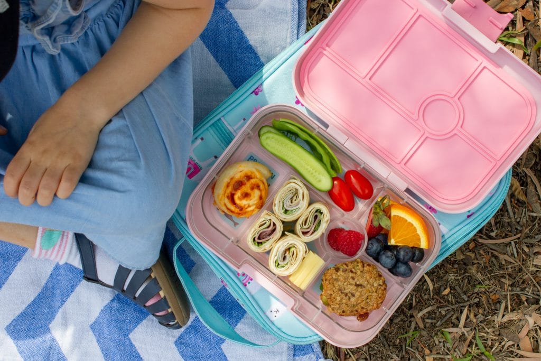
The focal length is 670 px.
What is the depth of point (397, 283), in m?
0.68
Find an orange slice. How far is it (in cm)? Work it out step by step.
Pixel: (407, 228)
Endpoints: (390, 205), (423, 248)
Size in the image = √((423 − 390)² + (248 − 205)²) = 54 px
Real size ≈ 5.3 cm
Distance from the camera = focal length × real size / size in the image = 670 × 5.3 / 54 = 65.8 cm
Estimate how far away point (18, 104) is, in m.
0.61
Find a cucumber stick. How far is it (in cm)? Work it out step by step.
Pixel: (297, 158)
Endpoints: (260, 129), (332, 186)
Size in the image = √((332 − 260)² + (186 − 129)²) = 92 px
Real size ≈ 9.1 cm
Distance from the camera = focal length × real size / size in the image = 670 × 9.1 / 92 = 66.3 cm
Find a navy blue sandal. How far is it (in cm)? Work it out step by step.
Pixel: (138, 282)
Endpoints: (77, 247), (188, 311)
Size in the image = √((188 − 77)² + (311 − 247)²) = 128 px
Real size ≈ 13.9 cm
Distance from the camera = focal length × real size / size in the image = 670 × 13.9 / 128 = 72.8 cm
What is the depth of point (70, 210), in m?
0.59
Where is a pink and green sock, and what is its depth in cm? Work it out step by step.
Pixel: (72, 256)
Endpoints: (37, 235), (166, 311)
Size in the image = √((166 − 37)² + (311 − 235)²) = 150 px
Real size ≈ 15.7 cm
Distance from the camera = focal length × real size / size in the image = 670 × 15.7 / 150 = 70.1 cm
